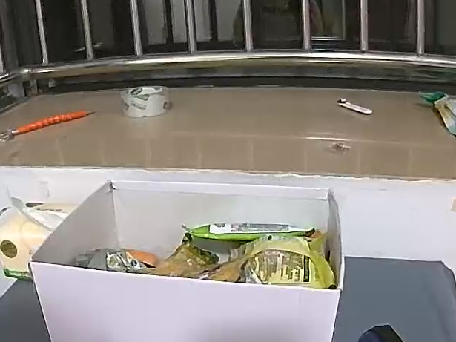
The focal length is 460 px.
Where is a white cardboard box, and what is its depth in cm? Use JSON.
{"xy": [176, 325], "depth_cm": 39.4}
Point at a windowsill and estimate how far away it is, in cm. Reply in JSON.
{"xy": [213, 127], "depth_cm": 76.8}
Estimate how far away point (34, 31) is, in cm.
109.0
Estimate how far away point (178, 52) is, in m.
1.021
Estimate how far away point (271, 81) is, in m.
1.054
